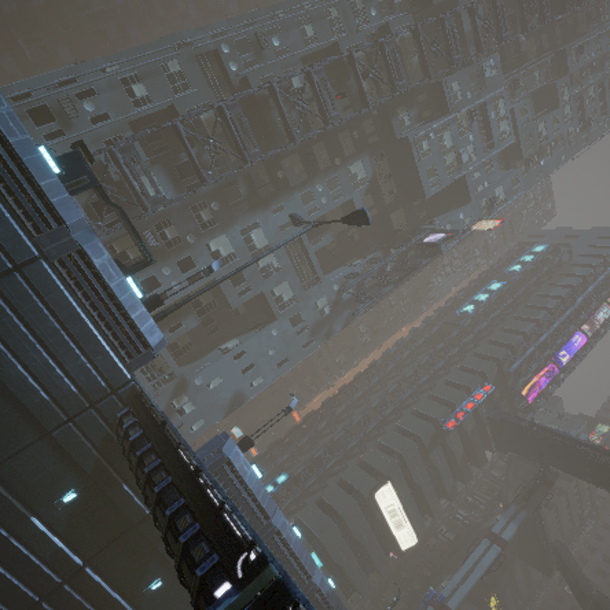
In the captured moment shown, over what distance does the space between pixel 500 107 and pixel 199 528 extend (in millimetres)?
49552

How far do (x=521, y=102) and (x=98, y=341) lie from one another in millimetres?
51786

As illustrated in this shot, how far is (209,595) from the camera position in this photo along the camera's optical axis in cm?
958

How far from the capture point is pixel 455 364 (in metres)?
55.0

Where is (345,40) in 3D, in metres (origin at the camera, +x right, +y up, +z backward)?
(3.54, 21.64, -37.28)

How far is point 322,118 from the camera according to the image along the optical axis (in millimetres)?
36080

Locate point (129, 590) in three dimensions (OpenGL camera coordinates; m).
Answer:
(-8.23, -13.62, -21.05)

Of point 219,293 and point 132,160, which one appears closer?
point 132,160

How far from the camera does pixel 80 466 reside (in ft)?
62.9

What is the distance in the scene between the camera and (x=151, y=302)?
22.5 metres

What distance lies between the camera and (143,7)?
2390 inches

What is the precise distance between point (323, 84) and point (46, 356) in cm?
3062

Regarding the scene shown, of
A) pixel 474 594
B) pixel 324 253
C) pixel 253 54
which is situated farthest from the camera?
pixel 474 594

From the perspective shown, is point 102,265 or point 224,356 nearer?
point 102,265

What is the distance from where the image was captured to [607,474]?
132ft

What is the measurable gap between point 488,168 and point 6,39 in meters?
56.4

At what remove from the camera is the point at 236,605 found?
352 inches

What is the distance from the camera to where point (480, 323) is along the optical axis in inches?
2431

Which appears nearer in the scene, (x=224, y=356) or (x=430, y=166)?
(x=224, y=356)

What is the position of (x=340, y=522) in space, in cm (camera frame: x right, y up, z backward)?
(377, -2270, -4430)

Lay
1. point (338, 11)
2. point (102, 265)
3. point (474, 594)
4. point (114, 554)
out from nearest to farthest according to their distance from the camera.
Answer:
point (102, 265)
point (114, 554)
point (338, 11)
point (474, 594)

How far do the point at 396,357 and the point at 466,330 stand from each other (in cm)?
1070

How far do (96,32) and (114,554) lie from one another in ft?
196
